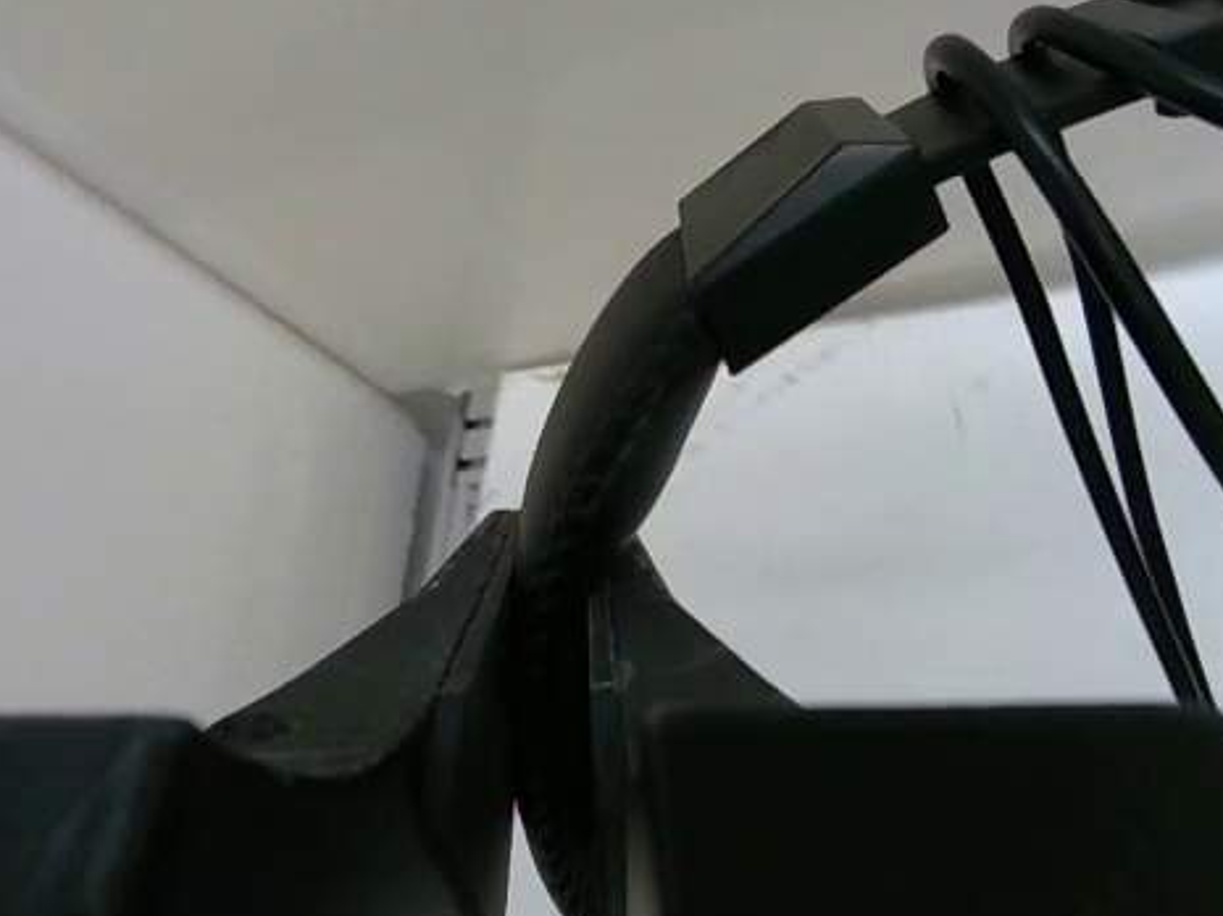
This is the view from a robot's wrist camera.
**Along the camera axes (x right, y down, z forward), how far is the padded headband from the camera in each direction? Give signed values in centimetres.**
-0.1, -0.7, 11.1

